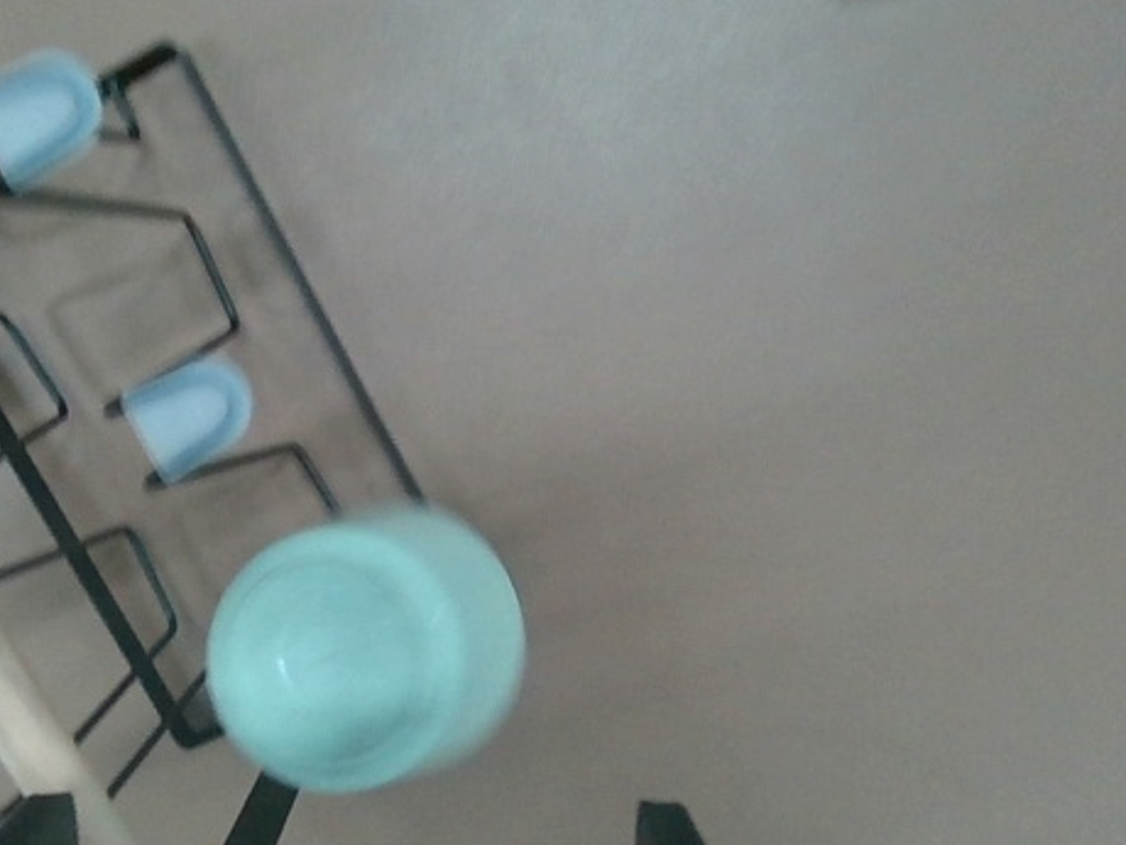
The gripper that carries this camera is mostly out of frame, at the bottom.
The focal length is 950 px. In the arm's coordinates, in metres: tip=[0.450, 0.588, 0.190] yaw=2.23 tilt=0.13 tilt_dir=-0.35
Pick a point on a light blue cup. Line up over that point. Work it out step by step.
Light blue cup: at (368, 638)
Spot straight below the gripper: (408, 679)
Gap right in the image ~ -0.010 m
Gap up in the image ~ 0.009 m
Image right, in the arm's axes = (cos(yaw), sin(yaw)) = (cos(2.23), sin(2.23)) = (-0.612, 0.790)
Image up, in the arm's axes = (-sin(yaw), cos(yaw)) = (-0.790, -0.612)
Move = gap right * image right + gap up * image up = -0.010 * (-0.612, 0.790) + 0.009 * (-0.790, -0.612) = (-0.001, -0.013) m
New position = tip + move = (0.450, 0.588) + (-0.001, -0.013) = (0.449, 0.575) m
Length of the move = sqrt((-0.001)**2 + (-0.013)**2) = 0.013 m
Lined up before moving (within 0.02 m)? 0.013 < 0.02, so yes
